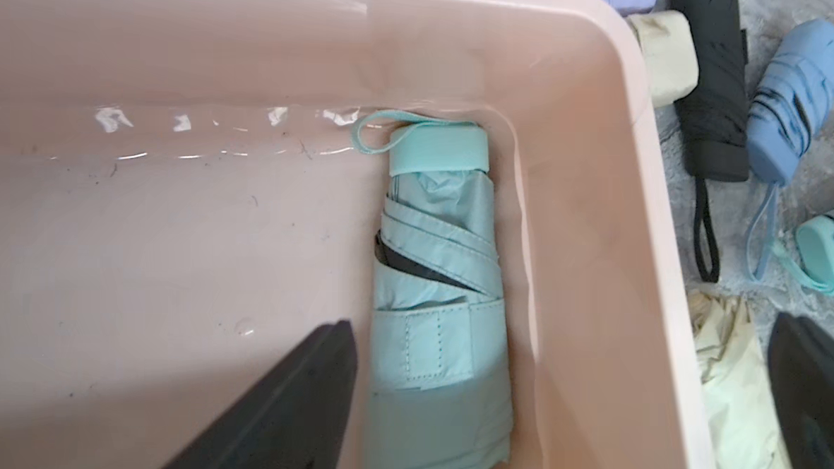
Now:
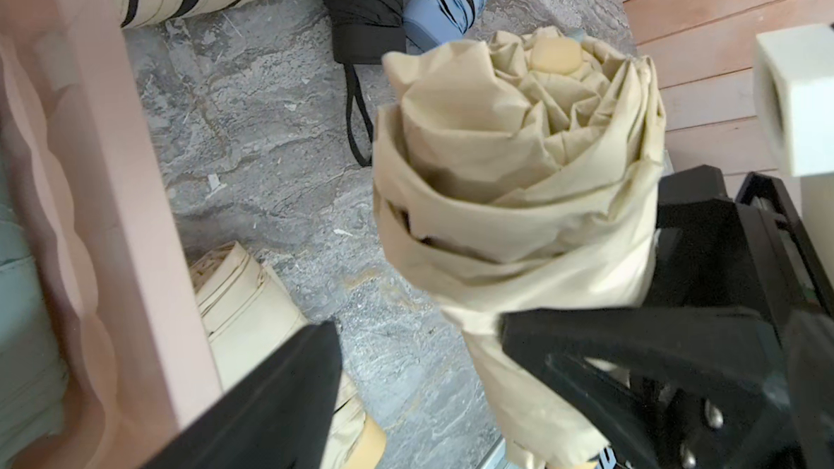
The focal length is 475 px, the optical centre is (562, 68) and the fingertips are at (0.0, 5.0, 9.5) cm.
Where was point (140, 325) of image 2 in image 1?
[647, 361]
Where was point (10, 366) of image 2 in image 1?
[493, 388]
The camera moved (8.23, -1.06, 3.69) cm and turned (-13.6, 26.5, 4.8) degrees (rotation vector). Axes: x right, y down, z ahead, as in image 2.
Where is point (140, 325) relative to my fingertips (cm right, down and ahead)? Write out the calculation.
Match in image 1: (647, 361)
Lens distortion: small
Corrected for the turn = (647, 361) rotated by (13.6, -26.5, -4.8) degrees = (443, 227)
Shift in x = 443 − 140 = 303 px
Pixels from centre = 443 − 562 = -119 px
Depth = (focal length × move right − pixels from centre × move ahead) / shift = (475 × 8.23 − (-119) × 3.69) / 303 = (3909.25 − (-439.11)) / 303 = 4348.36 / 303 = 14.4 cm
Right of the camera ≈ -12.9 cm
Down from the camera ≈ 7.3 cm
From the fingertips = (right, down, depth) − fingertips = (-12.9, 7.3, 14.4) − (0.0, 5.0, 9.5) = (-12.9, 2.3, 4.9) cm
Would the fingertips close on that exact spot? no
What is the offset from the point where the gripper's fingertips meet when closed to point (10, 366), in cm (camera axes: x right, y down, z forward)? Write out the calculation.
Match in image 1: (493, 388)
Lens distortion: small
Corrected for the turn = (493, 388) rotated by (13.6, -26.5, -4.8) degrees = (286, 295)
Shift in x = 286 − 10 = 276 px
Pixels from centre = 286 − 562 = -276 px
Depth = (focal length × move right − pixels from centre × move ahead) / shift = (475 × 8.23 − (-276) × 3.69) / 276 = (3909.25 − (-1018.44)) / 276 = 4927.69 / 276 = 17.9 cm
Right of the camera ≈ -20.9 cm
Down from the camera ≈ 10.5 cm
From the fingertips = (right, down, depth) − fingertips = (-20.9, 10.5, 17.9) − (0.0, 5.0, 9.5) = (-20.9, 5.5, 8.4) cm
Would the fingertips close on that exact spot? no
